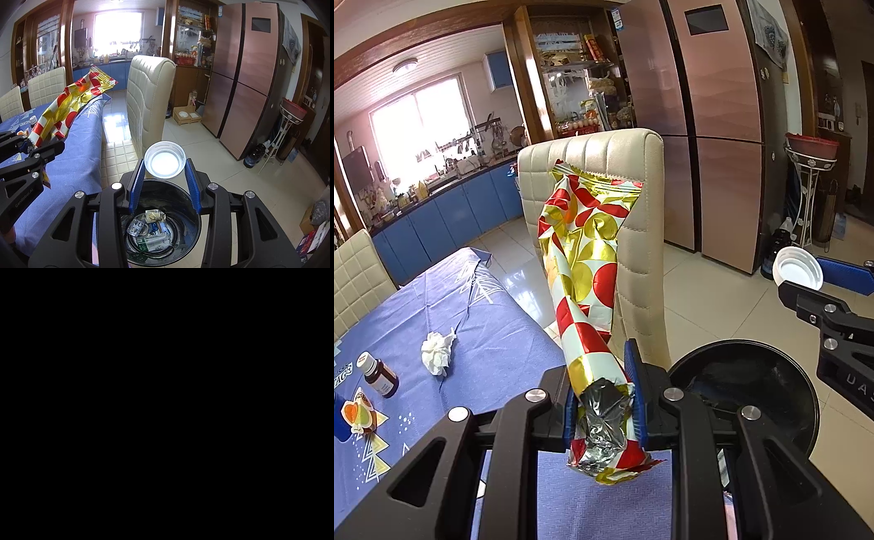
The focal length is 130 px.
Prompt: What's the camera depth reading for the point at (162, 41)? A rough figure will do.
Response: 5 ft

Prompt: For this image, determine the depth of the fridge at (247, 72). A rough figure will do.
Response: 3 ft

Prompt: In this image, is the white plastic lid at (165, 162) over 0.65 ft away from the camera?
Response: No

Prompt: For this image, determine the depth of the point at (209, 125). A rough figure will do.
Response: 6 ft

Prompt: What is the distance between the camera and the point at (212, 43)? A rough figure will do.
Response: 5 ft

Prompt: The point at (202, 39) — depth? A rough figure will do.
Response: 5 ft

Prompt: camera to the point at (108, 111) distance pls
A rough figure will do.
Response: 7 ft

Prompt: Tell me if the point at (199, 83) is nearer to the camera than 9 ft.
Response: Yes

